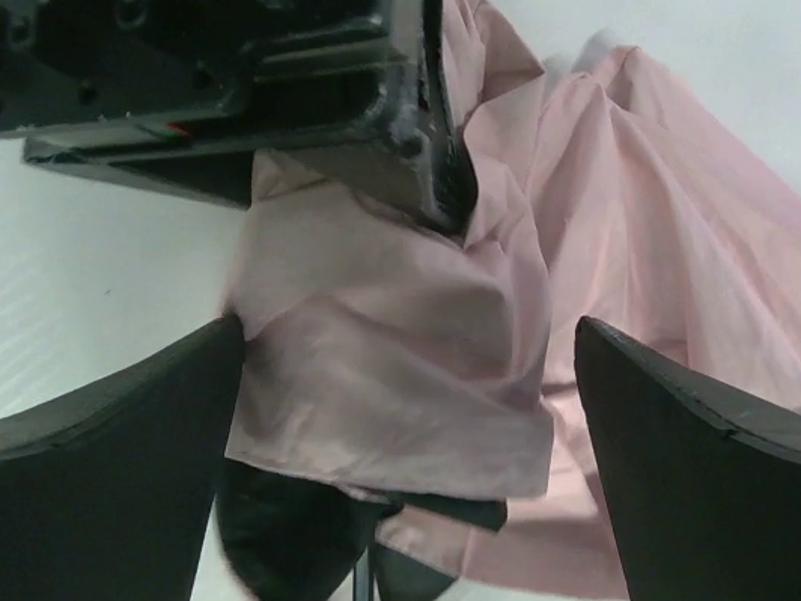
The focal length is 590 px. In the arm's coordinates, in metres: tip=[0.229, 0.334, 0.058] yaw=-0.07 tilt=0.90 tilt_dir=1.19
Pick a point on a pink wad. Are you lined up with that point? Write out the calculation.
Pink wad: pixel (410, 366)
Going straight down, the gripper lands at: (403, 329)
Offset right in the image ≈ -0.004 m
Offset up in the image ≈ -0.005 m
Image right, in the arm's axes = (cos(yaw), sin(yaw)) = (cos(-0.07), sin(-0.07)) = (0.998, -0.070)
Image up, in the arm's axes = (-sin(yaw), cos(yaw)) = (0.070, 0.998)
Move = offset right × image right + offset up × image up = -0.004 × (0.998, -0.070) + (-0.005) × (0.070, 0.998) = (-0.004, -0.005) m
New position = tip + move = (0.229, 0.334) + (-0.004, -0.005) = (0.225, 0.329) m
Distance to move = √((-0.004)² + (-0.005)²) = 0.006 m
Lined up (within 0.02 m)? 0.006 < 0.02, so yes
